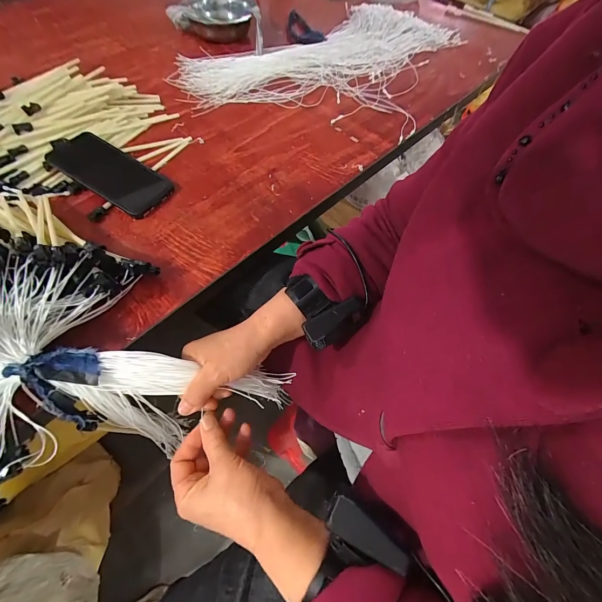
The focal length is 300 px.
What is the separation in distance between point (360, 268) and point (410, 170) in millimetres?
809

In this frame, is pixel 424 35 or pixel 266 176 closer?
pixel 266 176

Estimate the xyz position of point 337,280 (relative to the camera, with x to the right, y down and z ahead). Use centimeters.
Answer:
(4.1, -2.3, 33.8)

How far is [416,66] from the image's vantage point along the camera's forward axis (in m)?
0.663

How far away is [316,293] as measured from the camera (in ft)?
1.114

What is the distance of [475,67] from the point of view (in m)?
0.671

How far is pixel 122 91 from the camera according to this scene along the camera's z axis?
51.5 centimetres

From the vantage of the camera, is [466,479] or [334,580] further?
[334,580]

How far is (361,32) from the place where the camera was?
26.94 inches

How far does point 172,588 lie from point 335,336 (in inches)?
26.69

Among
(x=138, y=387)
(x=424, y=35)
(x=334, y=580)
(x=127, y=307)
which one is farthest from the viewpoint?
(x=424, y=35)

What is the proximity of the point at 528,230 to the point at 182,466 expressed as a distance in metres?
0.333

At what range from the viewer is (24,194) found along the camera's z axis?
410 millimetres

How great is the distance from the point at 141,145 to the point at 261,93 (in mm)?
246

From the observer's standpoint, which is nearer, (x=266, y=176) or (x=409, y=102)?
(x=266, y=176)

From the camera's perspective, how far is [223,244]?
402 millimetres

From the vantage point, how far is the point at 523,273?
15.3 centimetres

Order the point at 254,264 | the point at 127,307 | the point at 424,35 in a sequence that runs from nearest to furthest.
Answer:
the point at 127,307
the point at 254,264
the point at 424,35

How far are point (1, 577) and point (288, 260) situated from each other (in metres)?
0.669

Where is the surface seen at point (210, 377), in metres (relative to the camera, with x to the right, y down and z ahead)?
(-0.094, 0.079, 0.311)

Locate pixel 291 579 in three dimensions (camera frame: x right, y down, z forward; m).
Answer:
(-0.008, 0.214, 0.232)

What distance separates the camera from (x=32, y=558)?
49.6 cm

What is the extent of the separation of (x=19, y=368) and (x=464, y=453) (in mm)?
347
